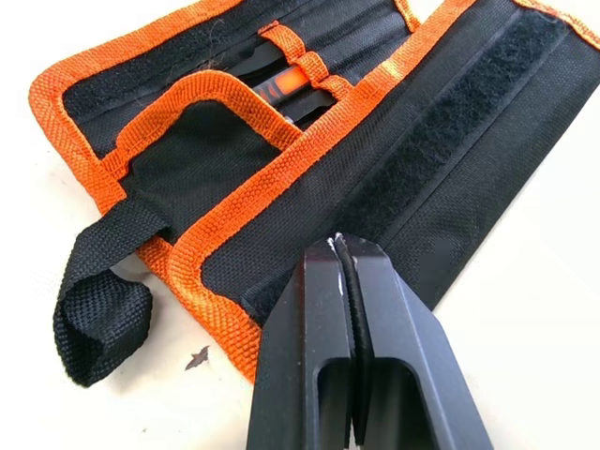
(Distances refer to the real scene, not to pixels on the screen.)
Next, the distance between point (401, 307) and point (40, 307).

0.092 m

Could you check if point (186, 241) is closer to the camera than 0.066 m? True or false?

false

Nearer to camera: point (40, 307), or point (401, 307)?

point (401, 307)

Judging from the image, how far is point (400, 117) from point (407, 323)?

0.075 m

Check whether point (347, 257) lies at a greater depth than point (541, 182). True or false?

false

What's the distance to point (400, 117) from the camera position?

0.117 m

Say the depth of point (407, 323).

0.063 m

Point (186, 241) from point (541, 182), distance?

0.113 m

